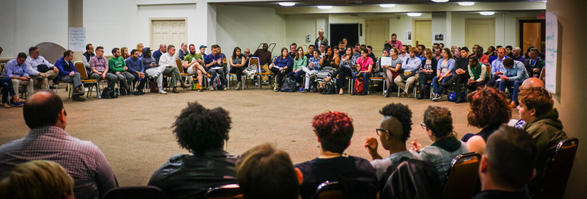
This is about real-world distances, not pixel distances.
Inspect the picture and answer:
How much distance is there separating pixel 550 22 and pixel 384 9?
1268 centimetres

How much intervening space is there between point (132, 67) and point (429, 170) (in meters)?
10.3

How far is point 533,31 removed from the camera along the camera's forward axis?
18188 millimetres

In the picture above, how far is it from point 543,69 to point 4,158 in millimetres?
8050

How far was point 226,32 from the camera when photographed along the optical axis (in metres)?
15.8

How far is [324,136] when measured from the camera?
2.64 metres

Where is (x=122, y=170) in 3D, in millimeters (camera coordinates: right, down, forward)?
(-1569, 649, 4816)

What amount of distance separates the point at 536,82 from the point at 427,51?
272 inches

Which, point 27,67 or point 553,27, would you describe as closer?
point 553,27

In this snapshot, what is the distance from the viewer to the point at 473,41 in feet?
60.6

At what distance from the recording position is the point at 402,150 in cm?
298

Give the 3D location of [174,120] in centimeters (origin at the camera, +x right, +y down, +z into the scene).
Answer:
(-176, 31, 777)

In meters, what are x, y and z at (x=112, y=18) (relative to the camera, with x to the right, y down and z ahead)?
(-5.27, -2.37, 15.27)

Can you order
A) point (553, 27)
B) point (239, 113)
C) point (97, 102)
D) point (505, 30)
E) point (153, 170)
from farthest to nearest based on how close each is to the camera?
point (505, 30), point (97, 102), point (239, 113), point (153, 170), point (553, 27)

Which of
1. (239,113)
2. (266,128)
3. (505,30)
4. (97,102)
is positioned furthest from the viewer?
(505,30)

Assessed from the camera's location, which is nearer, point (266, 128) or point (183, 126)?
point (183, 126)

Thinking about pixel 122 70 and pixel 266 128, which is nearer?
pixel 266 128

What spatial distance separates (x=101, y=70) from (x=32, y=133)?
911cm

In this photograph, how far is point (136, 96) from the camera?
11.3 meters

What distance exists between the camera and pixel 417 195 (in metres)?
2.40

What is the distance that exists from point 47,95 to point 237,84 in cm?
1117

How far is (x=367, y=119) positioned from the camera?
793 cm

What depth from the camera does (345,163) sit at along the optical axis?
2504mm
